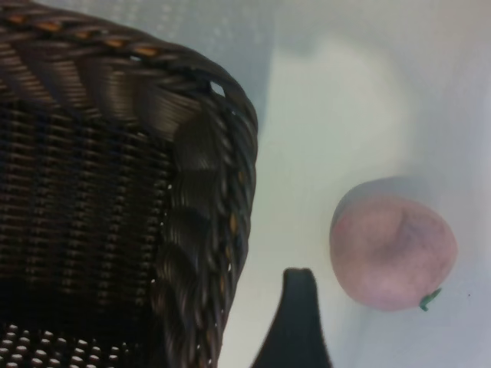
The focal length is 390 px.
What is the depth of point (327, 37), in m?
0.245
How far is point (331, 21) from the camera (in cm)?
24.5
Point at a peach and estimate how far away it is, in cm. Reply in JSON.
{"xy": [393, 244], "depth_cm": 22.4}
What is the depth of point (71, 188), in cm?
24.1
